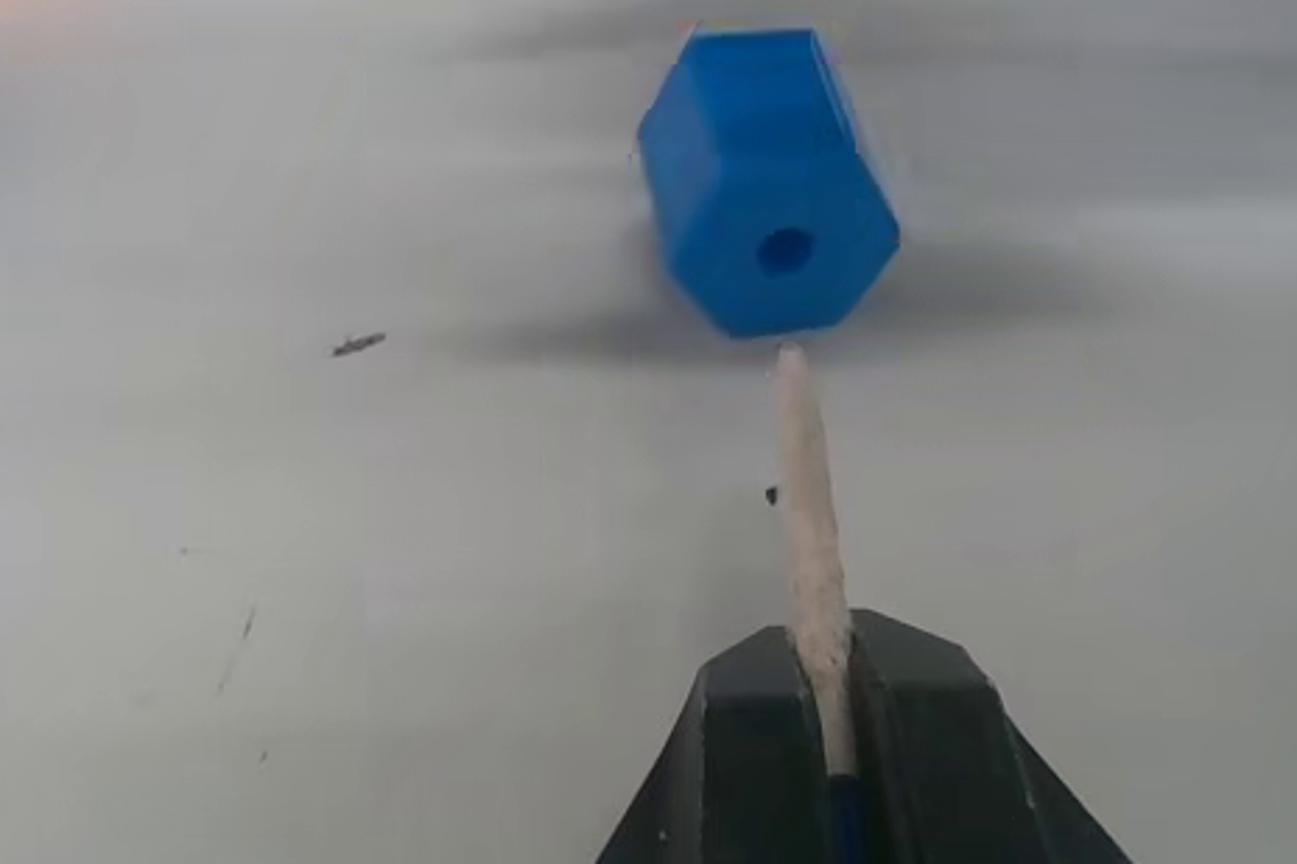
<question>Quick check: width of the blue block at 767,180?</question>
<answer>2.8 cm.</answer>
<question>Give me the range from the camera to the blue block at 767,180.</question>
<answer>13.3 cm.</answer>
